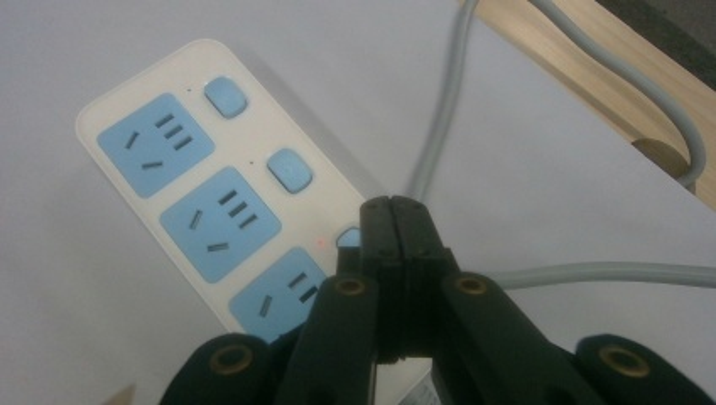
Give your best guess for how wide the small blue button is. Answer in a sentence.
The breadth of the small blue button is about 1.2 centimetres.
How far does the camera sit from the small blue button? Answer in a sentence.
As far as I can tell, the small blue button is 14.8 centimetres from the camera.
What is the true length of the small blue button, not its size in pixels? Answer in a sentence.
Judging from the image, the small blue button is about 1.9 centimetres long.
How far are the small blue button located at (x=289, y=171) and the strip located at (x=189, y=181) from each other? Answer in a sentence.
Taking depth into account, the small blue button and the strip are 3.9 centimetres apart.
